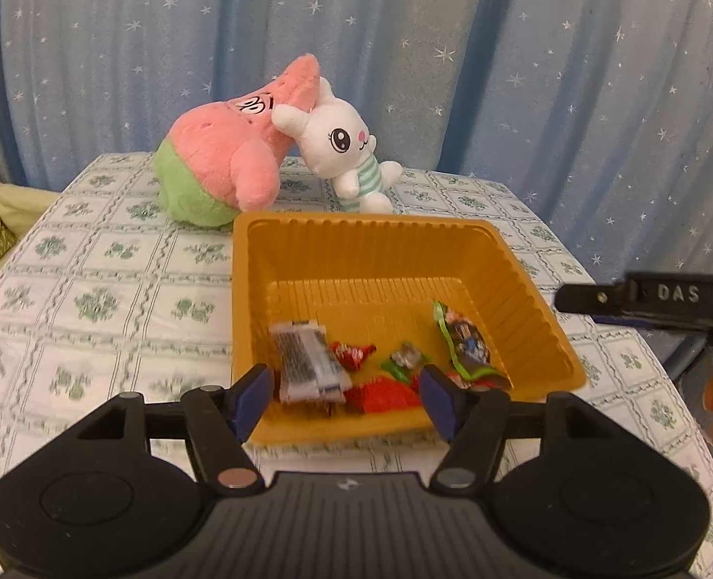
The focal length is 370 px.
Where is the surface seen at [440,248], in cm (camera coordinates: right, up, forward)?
(8.9, 4.3, 38.7)

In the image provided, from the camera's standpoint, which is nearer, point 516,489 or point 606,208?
point 516,489

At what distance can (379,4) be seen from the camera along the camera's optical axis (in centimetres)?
54.1

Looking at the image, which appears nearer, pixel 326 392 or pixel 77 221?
pixel 326 392

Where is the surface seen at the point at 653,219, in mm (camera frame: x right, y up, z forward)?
(726, 165, 684)

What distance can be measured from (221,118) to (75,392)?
0.309m

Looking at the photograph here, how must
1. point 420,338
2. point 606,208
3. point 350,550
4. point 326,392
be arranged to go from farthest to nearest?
point 606,208, point 420,338, point 326,392, point 350,550

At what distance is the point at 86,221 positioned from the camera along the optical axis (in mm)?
375

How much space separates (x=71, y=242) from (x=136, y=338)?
0.607ft

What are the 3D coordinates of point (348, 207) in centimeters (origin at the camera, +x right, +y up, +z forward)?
(-1.0, 10.6, 47.5)

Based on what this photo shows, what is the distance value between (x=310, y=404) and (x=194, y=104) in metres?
0.708

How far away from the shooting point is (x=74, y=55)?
0.558 m

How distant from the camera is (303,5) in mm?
530

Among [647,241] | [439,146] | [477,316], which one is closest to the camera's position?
[477,316]

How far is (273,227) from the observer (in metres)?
0.328

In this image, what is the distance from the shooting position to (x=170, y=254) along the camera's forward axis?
1.198 ft

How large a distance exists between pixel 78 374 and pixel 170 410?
0.239m

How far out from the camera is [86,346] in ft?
0.846

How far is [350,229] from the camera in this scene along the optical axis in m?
0.349

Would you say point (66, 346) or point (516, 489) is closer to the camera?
point (516, 489)

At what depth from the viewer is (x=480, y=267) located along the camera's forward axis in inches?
15.37

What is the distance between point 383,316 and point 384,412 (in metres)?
0.149

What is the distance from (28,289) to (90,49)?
0.671m
